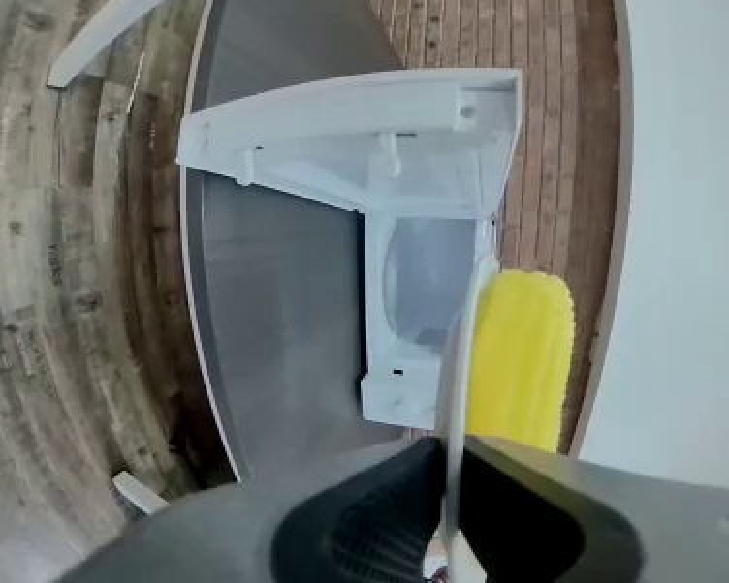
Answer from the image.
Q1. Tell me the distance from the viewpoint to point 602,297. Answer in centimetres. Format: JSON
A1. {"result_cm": 76.7}

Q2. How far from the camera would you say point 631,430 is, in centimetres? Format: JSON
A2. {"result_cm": 69.1}

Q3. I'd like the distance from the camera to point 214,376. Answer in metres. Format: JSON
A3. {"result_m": 0.289}

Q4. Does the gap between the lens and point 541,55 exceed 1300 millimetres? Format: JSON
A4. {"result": false}

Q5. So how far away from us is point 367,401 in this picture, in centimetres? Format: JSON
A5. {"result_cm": 57.1}

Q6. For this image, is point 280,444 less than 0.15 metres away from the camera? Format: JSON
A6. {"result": false}

